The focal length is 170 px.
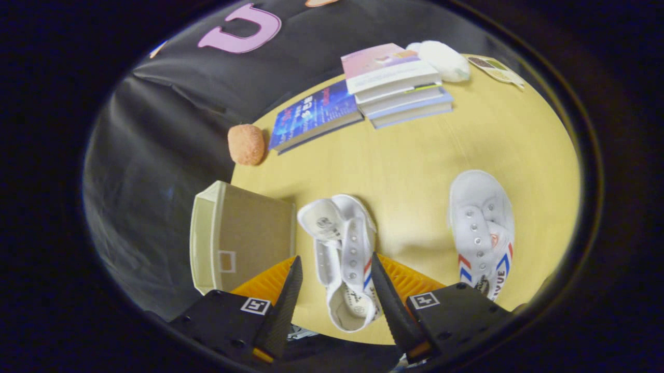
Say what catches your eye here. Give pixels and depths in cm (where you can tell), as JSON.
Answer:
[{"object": "yellow table", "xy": [415, 155], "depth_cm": 26.0}, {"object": "white canvas shoe", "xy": [358, 243]}, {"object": "beige storage box", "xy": [244, 233], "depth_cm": 24.6}, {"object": "blue book", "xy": [314, 114], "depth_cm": 37.8}, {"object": "card", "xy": [496, 70]}, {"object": "orange fuzzy ball", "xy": [246, 144], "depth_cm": 45.3}]

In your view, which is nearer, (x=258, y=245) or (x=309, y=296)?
(x=258, y=245)

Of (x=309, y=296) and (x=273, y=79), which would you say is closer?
(x=309, y=296)

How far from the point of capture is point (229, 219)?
0.743 feet

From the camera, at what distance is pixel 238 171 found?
60.6 centimetres

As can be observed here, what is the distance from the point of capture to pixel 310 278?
12.11 inches

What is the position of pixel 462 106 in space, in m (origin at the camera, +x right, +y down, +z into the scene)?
(0.247, -0.195, 0.221)

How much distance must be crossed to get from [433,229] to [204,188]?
86.0 cm

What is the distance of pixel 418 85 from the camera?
21.0 cm

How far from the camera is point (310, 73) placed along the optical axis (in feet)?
1.700

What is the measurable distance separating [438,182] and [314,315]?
395mm

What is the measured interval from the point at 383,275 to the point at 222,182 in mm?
262

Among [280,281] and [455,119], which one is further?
[455,119]

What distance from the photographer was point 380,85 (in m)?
0.218

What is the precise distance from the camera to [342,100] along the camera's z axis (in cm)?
34.2

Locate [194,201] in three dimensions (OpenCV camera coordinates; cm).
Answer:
(-36.0, 2.4, 31.9)

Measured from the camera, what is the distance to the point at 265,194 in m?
0.453

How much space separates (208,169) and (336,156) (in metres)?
0.682
